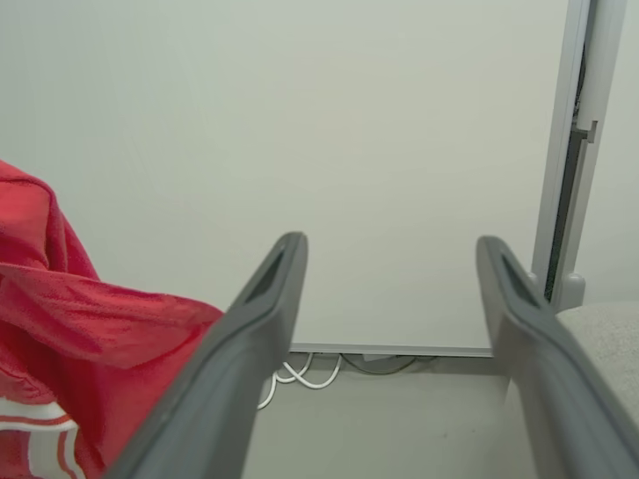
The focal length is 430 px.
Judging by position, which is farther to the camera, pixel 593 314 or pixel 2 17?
pixel 2 17

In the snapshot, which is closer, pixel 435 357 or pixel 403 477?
pixel 403 477

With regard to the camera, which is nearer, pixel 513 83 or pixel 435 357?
pixel 513 83

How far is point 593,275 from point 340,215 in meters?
0.452

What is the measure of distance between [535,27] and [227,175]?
522 mm

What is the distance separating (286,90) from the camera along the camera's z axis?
0.659 m

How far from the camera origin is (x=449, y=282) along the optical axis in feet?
2.426

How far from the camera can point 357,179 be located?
0.694 metres

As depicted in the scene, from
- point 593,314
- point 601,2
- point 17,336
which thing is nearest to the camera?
point 17,336

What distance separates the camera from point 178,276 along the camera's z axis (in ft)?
2.744

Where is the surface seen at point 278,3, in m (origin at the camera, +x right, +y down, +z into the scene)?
(-0.059, -0.334, 0.611)

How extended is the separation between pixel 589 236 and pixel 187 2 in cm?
71.8

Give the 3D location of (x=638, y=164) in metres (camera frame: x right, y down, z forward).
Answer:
(0.493, -0.116, 0.589)

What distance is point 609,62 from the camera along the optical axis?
54.3 centimetres

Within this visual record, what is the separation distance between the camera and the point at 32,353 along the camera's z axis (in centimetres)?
22.2

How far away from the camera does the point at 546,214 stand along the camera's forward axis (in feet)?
2.147

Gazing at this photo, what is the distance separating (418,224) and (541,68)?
11.93 inches

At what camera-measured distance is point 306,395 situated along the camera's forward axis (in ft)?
2.743

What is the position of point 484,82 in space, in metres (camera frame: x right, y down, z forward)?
(0.240, -0.232, 0.593)

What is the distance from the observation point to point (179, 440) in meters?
0.066

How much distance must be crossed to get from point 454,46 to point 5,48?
2.249 ft

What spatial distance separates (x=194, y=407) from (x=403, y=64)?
622 millimetres

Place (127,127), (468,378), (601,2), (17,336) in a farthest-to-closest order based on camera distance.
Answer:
1. (468,378)
2. (127,127)
3. (601,2)
4. (17,336)
